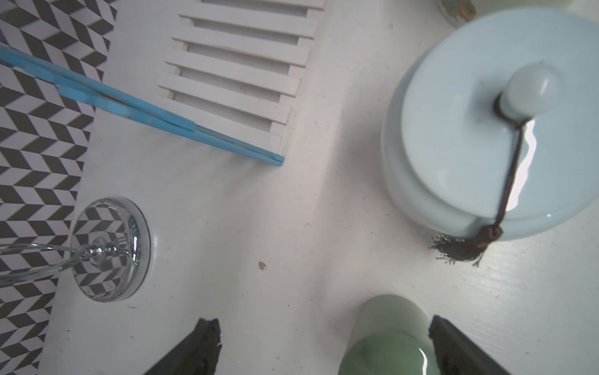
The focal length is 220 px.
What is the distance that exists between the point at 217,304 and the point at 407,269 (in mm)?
239

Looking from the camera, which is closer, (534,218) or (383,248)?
(534,218)

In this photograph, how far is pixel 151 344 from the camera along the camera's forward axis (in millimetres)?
325

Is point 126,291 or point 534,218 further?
point 126,291

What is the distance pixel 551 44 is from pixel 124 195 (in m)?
0.470

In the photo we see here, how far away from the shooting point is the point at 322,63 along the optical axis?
262mm

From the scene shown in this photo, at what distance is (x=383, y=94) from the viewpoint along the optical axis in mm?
235

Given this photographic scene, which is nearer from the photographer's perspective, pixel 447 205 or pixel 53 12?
pixel 447 205

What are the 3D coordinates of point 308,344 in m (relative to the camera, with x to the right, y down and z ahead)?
(0.010, 0.168, 0.244)

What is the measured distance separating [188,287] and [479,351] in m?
0.331

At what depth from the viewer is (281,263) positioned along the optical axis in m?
0.262

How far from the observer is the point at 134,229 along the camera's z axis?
1.064 ft

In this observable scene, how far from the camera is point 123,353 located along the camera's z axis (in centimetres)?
34.4

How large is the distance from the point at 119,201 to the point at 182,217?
0.102 m

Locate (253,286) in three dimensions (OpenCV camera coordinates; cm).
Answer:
(-5.6, 11.6, 27.3)

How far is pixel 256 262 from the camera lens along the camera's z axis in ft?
0.898

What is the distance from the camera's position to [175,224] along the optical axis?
1.061 feet

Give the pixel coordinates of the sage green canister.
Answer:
(389, 347)
